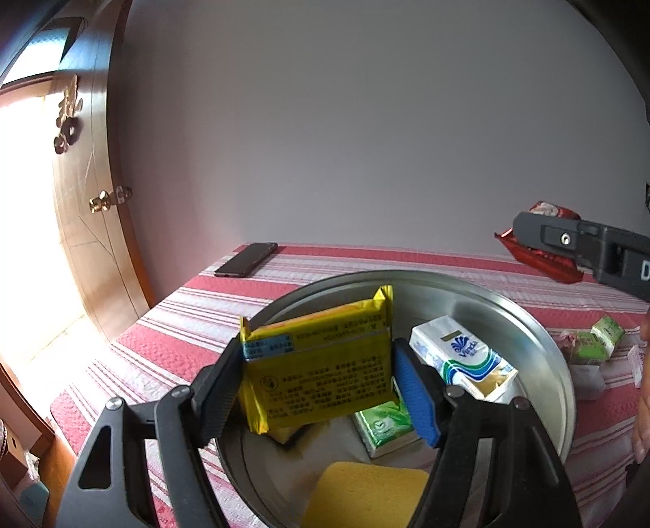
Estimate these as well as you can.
pixel (293,366) observed depth - 10.1cm
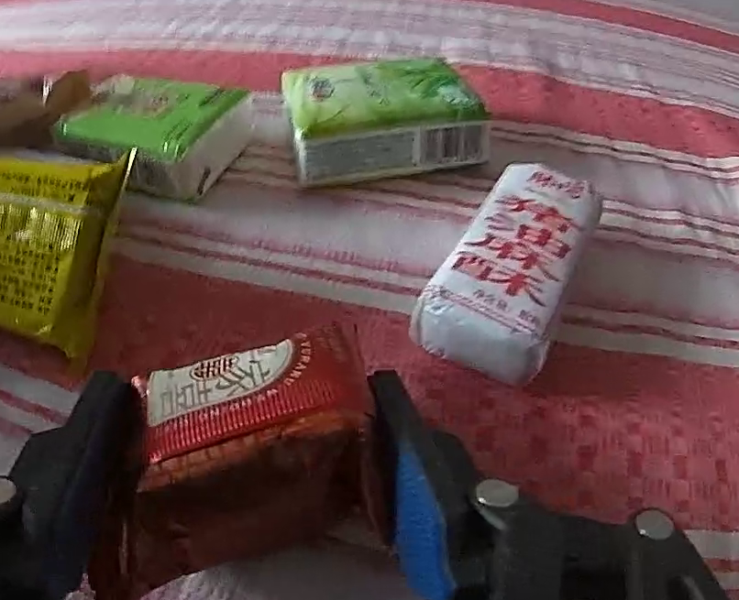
pixel (693,144) observed depth - 23.0cm
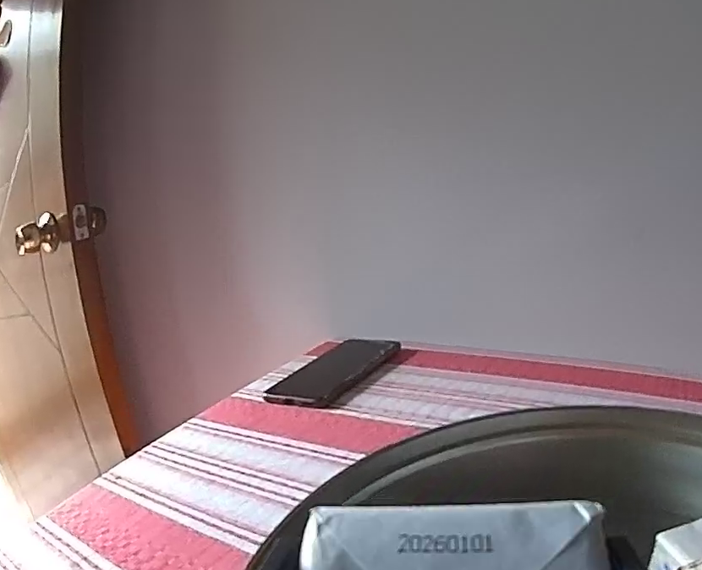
pixel (619,540) observed depth - 8.9cm
